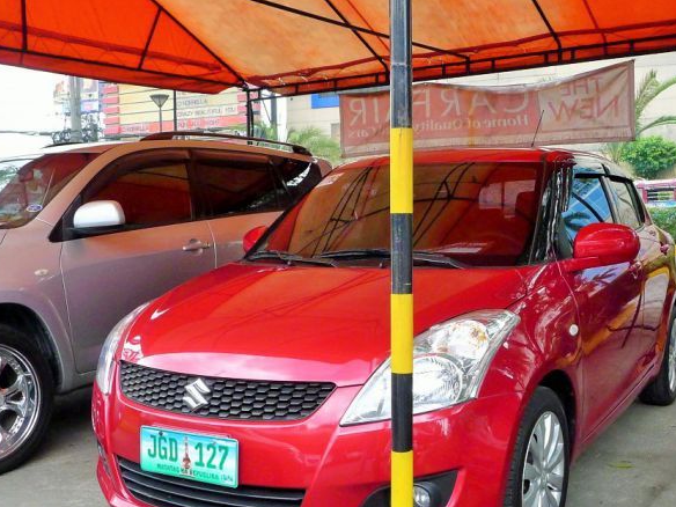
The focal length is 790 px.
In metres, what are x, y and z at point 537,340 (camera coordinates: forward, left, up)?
(2.81, -0.72, -0.32)

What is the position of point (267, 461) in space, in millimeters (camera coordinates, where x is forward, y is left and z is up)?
(2485, 222, -661)

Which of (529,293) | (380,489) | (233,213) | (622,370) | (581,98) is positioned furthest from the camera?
(581,98)

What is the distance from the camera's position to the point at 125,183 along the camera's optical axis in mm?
4887

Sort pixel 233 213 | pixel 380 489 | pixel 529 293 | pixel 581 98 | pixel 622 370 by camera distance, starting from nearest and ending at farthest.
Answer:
pixel 380 489 < pixel 529 293 < pixel 622 370 < pixel 233 213 < pixel 581 98

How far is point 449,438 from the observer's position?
2438 millimetres

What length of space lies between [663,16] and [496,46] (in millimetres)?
1502

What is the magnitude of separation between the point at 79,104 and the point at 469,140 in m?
12.1

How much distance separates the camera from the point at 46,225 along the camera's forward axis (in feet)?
14.3

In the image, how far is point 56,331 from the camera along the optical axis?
168 inches

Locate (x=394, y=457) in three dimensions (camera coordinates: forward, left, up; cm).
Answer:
(185, -13, -49)

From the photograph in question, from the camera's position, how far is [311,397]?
8.25ft

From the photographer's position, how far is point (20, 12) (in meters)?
6.56

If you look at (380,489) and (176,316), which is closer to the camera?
(380,489)

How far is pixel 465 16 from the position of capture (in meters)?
6.61

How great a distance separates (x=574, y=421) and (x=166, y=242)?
9.36 ft

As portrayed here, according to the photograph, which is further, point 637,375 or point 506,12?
point 506,12

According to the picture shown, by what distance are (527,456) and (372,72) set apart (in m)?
5.95

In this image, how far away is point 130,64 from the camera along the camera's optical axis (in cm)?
778

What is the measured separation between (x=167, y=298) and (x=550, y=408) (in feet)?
5.53

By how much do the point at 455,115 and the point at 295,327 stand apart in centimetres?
572

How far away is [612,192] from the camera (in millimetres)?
4419
